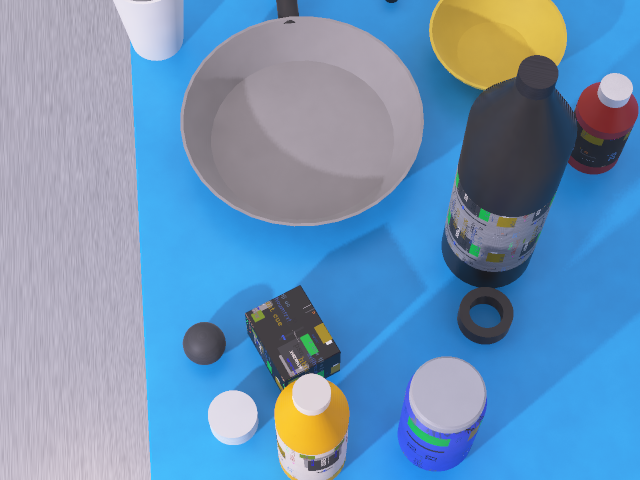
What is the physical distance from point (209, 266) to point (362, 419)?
0.212 m

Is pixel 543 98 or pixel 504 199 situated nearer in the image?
pixel 543 98

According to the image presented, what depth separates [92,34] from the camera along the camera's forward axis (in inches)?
87.41

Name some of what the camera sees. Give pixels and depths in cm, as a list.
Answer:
- bottle (508, 175): 97.6 cm
- jar (441, 413): 99.1 cm

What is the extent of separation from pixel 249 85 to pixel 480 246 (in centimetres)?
32.2

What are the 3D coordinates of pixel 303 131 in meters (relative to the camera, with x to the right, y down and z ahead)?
(-0.017, -0.110, 1.248)

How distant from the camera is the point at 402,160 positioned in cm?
120.8

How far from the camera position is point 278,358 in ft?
3.583

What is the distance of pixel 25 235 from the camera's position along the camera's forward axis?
6.720 ft

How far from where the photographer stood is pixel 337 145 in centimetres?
124.1

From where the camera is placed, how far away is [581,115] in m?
1.166

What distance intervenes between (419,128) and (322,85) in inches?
5.01

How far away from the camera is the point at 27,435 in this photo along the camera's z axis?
1.902m

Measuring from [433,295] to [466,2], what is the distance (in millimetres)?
329

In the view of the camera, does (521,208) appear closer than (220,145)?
Yes

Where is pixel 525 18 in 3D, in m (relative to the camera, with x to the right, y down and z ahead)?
(0.217, -0.234, 1.296)

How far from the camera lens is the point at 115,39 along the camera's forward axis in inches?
87.24

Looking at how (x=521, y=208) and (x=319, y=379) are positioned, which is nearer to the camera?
(x=319, y=379)
